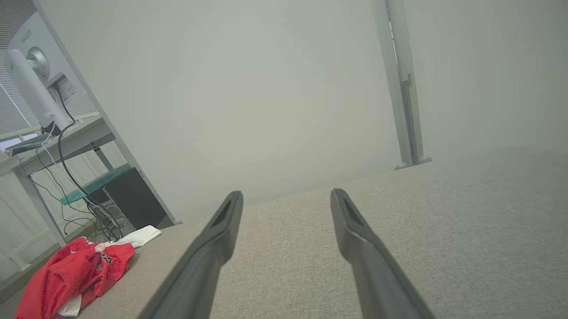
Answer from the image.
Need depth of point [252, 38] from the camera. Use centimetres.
60.6 cm

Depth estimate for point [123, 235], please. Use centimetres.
145.5 cm

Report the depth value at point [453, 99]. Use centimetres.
59.4 cm

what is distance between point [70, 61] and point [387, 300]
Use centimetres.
108.2 cm

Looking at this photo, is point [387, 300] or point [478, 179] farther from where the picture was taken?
Point [478, 179]

